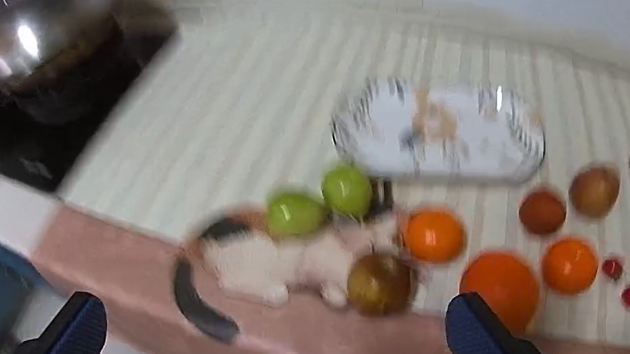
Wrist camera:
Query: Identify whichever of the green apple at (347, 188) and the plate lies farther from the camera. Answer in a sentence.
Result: Of the green apple at (347, 188) and the plate, the one sitting further away is the plate.
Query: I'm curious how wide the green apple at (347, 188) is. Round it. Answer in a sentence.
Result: The green apple at (347, 188) has a width of 6 cm.
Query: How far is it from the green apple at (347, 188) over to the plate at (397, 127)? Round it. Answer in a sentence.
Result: Going straight from the green apple at (347, 188) to the plate at (397, 127) covers 14 cm.
